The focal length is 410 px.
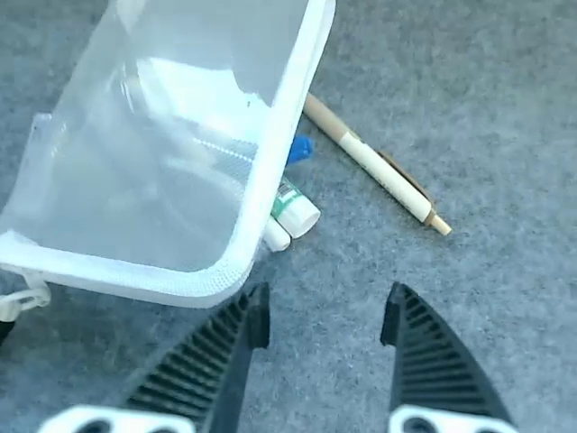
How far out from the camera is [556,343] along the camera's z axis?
0.643 feet

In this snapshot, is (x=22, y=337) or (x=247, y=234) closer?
(x=247, y=234)

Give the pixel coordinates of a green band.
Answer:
(286,194)

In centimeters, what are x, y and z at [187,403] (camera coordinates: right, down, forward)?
(-2.2, 3.7, 8.1)

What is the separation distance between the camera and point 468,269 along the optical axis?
210 mm

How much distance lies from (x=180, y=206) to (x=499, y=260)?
170mm

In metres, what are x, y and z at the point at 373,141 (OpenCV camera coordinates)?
(0.044, -0.044, 0.238)

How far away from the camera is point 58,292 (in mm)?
202

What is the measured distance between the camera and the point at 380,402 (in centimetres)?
18.5

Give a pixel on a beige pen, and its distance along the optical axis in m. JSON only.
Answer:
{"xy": [375, 167], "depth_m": 0.222}

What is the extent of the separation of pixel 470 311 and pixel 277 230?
103mm

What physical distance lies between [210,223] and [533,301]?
0.553 feet

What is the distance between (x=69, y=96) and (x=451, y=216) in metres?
0.231

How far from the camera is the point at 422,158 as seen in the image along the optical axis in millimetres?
234

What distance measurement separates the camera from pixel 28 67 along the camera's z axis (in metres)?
0.255

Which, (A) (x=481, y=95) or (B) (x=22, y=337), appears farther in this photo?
(A) (x=481, y=95)

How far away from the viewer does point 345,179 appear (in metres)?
0.228

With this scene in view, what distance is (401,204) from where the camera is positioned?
222 millimetres

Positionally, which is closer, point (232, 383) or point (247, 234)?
point (232, 383)
